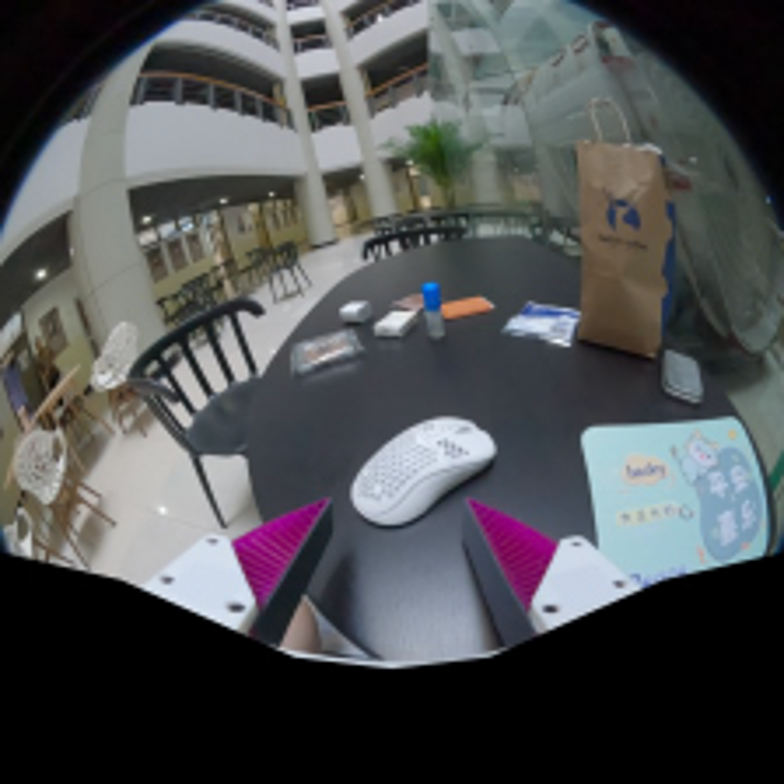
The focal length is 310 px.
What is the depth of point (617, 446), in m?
0.218
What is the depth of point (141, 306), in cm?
299.7
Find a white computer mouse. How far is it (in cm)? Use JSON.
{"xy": [432, 460], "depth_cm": 21.8}
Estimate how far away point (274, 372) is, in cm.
47.0
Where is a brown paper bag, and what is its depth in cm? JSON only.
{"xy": [628, 229], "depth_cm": 23.3}
